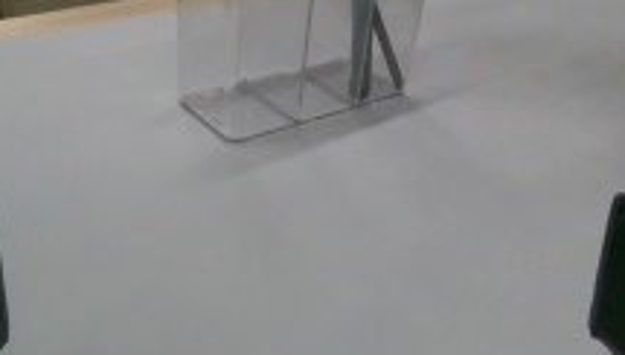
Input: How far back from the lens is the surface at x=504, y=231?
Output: About 28.3 centimetres
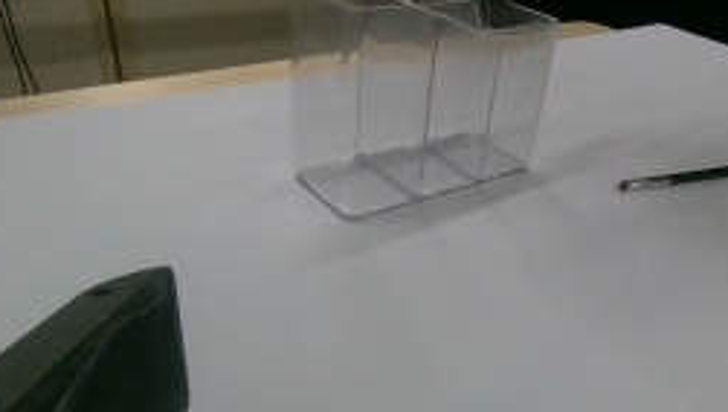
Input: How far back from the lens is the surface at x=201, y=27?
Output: About 152.2 centimetres
